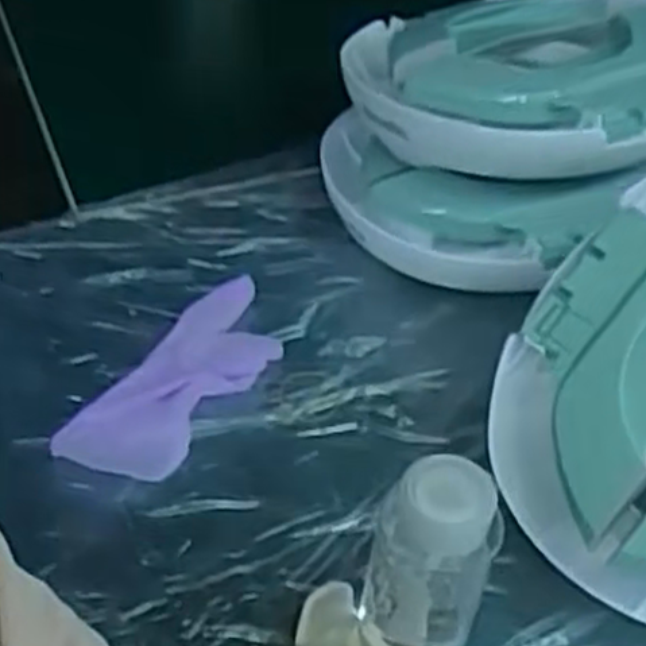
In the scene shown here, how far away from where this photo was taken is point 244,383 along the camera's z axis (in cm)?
69.9

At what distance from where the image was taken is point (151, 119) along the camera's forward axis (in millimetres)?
1568

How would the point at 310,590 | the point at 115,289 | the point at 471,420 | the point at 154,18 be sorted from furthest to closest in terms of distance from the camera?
the point at 154,18
the point at 115,289
the point at 471,420
the point at 310,590

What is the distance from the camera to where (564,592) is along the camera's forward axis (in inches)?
23.65

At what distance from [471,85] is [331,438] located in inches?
9.99

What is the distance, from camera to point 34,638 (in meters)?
0.359

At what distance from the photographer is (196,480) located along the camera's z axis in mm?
643

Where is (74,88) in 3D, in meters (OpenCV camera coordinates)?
(-0.378, -0.356, 1.579)

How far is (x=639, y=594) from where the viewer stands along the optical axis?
59.9cm

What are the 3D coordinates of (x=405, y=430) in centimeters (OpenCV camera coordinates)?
(5.4, 7.2, 68.6)

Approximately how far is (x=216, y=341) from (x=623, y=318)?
0.268 meters

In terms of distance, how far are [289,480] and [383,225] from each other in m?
0.209

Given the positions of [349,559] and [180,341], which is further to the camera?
[180,341]

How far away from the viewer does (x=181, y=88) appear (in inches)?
58.71

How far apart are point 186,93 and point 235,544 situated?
3.303 ft

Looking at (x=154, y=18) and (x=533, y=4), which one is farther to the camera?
(x=154, y=18)

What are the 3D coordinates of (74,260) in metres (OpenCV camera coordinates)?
(-0.187, -0.046, 0.772)

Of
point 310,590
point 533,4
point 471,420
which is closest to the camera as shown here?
point 310,590

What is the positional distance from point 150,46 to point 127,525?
996 mm

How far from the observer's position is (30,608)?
0.369 m

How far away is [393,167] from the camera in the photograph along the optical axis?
759 mm

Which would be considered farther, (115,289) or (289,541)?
(115,289)

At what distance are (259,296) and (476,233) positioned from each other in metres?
0.163
